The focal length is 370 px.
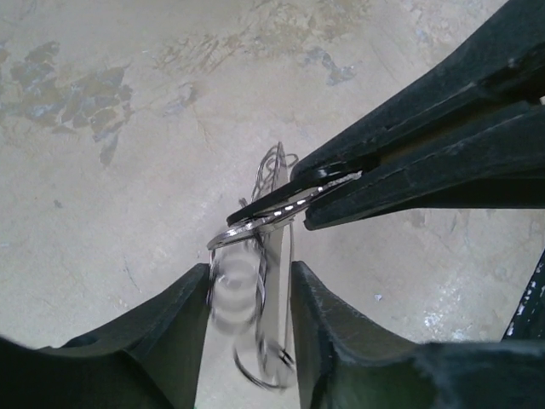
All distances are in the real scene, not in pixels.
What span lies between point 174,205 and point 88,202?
7.7 cm

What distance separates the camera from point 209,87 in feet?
1.23

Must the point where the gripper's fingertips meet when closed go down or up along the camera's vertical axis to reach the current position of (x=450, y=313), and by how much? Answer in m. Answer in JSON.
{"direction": "down", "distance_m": 0.062}

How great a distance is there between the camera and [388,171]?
7.0 cm

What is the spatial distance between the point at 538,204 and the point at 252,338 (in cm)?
23.4

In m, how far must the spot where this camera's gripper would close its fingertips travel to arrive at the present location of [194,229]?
0.18

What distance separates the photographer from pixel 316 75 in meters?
0.38

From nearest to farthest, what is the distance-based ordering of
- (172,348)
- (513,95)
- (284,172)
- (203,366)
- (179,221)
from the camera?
(513,95), (172,348), (203,366), (179,221), (284,172)

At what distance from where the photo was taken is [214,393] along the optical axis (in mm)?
270

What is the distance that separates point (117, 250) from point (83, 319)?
59 mm

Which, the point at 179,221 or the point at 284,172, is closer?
the point at 179,221

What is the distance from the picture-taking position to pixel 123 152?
0.34 m

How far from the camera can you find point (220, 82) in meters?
0.38

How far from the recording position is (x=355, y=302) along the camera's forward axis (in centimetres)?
29.7

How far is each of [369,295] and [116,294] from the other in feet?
0.68

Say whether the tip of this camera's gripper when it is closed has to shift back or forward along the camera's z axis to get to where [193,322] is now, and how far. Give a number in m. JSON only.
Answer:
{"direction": "back", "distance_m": 0.042}

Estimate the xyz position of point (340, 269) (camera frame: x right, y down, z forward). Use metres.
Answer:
(0.057, 0.055, 0.307)

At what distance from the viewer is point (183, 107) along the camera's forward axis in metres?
0.36

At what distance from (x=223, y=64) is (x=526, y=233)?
13.11 inches

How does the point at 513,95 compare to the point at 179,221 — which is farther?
the point at 179,221

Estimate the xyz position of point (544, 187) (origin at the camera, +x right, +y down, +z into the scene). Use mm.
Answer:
(68, -4, 91)

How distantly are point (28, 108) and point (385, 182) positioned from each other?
0.40 meters

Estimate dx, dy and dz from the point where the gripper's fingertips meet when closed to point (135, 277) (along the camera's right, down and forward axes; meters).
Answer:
(-0.104, 0.034, 0.153)

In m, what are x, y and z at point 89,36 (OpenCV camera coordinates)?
(-0.200, -0.184, 0.397)

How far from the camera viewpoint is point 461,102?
0.201 feet

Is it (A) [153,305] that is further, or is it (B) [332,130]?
(B) [332,130]

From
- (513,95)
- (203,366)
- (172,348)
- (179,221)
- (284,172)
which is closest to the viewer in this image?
(513,95)
